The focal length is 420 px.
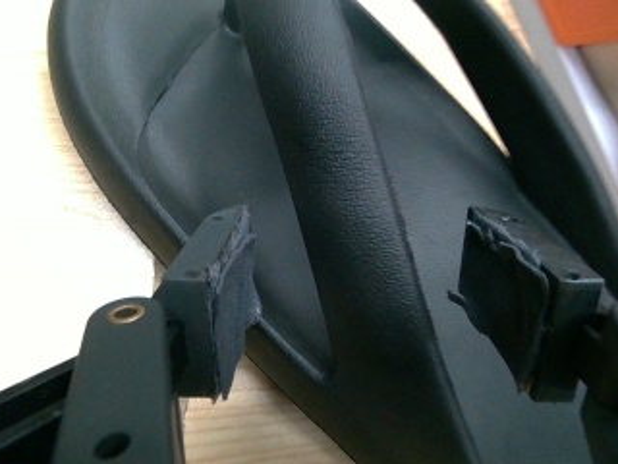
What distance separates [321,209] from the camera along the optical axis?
3.09 inches

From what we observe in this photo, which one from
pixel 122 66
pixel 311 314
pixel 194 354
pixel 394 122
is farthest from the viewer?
pixel 394 122

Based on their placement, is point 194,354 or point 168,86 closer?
point 194,354

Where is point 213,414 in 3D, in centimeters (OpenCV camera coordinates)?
(-2.8, 5.3, 12.2)

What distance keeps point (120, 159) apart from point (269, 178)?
0.146ft

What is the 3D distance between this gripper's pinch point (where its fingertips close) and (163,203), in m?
0.052

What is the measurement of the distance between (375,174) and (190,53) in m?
0.108

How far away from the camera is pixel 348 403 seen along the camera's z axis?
0.296 ft

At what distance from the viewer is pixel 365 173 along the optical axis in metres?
0.076

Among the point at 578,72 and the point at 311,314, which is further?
the point at 578,72

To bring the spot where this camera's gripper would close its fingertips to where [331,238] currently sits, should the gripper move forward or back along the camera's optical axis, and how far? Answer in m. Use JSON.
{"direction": "back", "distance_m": 0.032}

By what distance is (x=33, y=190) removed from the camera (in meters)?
0.133

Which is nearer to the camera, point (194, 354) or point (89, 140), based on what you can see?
point (194, 354)

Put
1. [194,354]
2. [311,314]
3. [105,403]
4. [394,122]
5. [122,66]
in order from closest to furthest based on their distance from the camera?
1. [105,403]
2. [194,354]
3. [311,314]
4. [122,66]
5. [394,122]

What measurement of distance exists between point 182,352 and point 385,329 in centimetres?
3.6

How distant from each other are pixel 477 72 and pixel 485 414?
0.420 ft

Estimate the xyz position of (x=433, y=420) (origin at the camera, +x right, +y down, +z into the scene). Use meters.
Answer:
(0.024, 0.036, 0.079)

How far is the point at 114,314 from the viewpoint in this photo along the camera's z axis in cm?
6.8

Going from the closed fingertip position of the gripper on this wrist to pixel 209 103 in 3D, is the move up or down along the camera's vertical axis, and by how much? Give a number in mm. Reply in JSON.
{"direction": "up", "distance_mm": 46}

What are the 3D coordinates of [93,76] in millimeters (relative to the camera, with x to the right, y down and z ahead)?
(-61, -44, 120)

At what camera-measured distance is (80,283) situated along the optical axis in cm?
12.7

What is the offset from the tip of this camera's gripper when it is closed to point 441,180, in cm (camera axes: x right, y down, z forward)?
(4.0, -2.2, 5.3)

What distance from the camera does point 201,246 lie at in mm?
82

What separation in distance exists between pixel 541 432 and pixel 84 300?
14.4cm

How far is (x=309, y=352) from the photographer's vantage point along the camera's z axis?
3.89 inches

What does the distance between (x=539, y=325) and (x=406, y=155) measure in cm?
10.3

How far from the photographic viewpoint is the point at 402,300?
3.00 inches
